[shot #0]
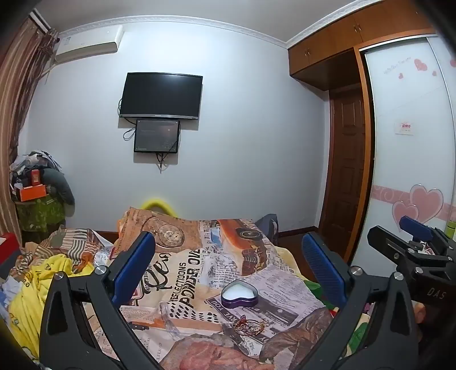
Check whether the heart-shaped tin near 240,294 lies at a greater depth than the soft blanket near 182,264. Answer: nope
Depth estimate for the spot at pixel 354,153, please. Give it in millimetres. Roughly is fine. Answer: 1671
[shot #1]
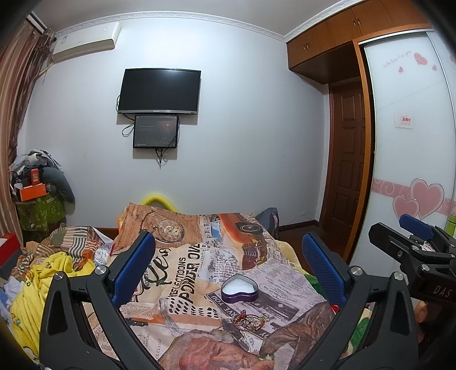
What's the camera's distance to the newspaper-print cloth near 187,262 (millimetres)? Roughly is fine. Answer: 532
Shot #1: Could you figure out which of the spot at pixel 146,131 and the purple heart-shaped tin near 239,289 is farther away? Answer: spot at pixel 146,131
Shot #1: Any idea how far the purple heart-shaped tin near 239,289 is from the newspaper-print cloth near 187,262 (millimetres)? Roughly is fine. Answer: 202
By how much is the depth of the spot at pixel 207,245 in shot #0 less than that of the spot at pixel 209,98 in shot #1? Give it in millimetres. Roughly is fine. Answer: 754
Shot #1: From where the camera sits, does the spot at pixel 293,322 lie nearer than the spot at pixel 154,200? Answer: yep
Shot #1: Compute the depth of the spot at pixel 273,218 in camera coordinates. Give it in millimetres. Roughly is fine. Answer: 1703
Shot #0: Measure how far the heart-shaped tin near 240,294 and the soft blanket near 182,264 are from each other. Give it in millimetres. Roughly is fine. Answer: 223
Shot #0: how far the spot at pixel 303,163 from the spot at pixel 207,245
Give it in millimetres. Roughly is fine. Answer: 1717
